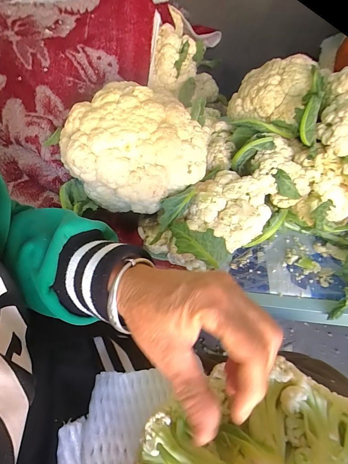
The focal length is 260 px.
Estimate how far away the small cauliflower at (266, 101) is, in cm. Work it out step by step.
Edge pixels: (298, 54), (273, 132)
Physical size ≈ 13.5 cm
Size in pixels = √((298 - 273)² + (132 - 54)²) = 82 px
Distance = focal length · physical size / size in pixels = 260 · 13.5 / 82 = 42.8 cm
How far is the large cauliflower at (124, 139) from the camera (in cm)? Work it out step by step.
Edge pixels: (59, 146), (207, 146)
Physical size ≈ 19.4 cm
Size in pixels = 207 - 59 = 148 px
Distance = focal length · physical size / size in pixels = 260 · 19.4 / 148 = 34.1 cm
